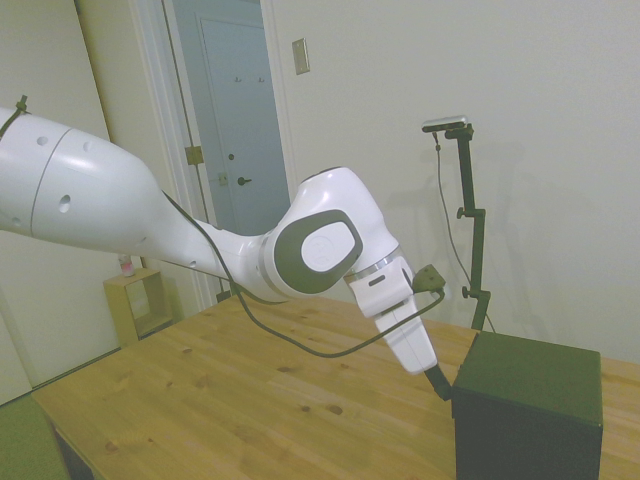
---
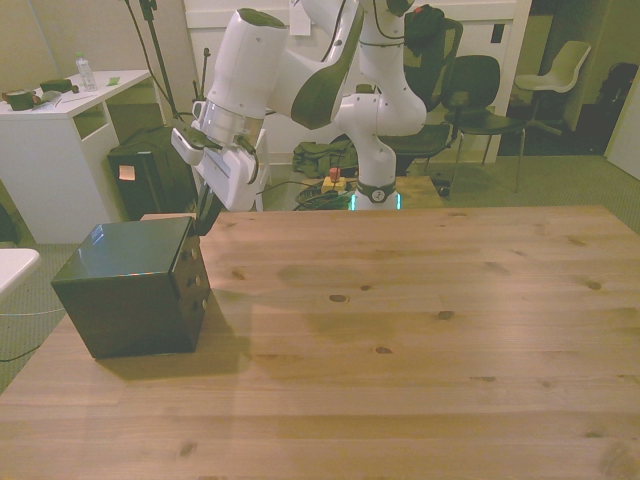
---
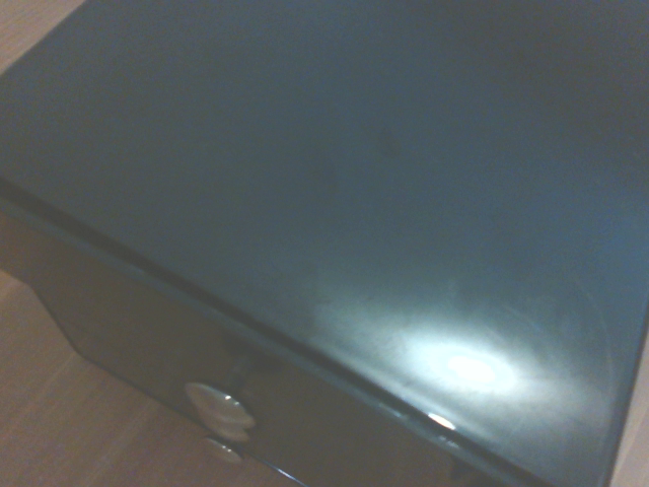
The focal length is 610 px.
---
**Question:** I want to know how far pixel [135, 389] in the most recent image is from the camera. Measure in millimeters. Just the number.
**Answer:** 272

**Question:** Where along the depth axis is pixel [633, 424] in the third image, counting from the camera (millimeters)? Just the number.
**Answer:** 301

